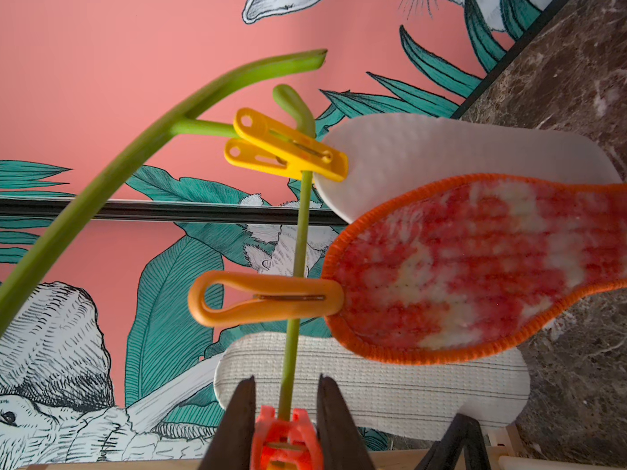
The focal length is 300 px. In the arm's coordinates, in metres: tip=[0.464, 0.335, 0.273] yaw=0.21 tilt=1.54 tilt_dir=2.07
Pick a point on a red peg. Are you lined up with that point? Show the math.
Red peg: pixel (286, 439)
Where the gripper would land if it went straight down: (283, 390)
Error right in the image ≈ -0.001 m
Error up in the image ≈ -0.012 m
Image right, in the arm's axes = (cos(yaw), sin(yaw)) = (cos(0.21), sin(0.21)) = (0.978, 0.208)
Image up, in the arm's axes = (-sin(yaw), cos(yaw)) = (-0.208, 0.978)
Move = error right · image right + error up · image up = -0.001 · (0.978, 0.208) + (-0.012) · (-0.208, 0.978) = (0.002, -0.012) m
Target = tip + move = (0.464, 0.335) + (0.002, -0.012) = (0.466, 0.323) m
Length of the move = √(0.002² + (-0.012)²) = 0.012 m
Lined up (within 0.02 m)? 0.012 < 0.02, so yes
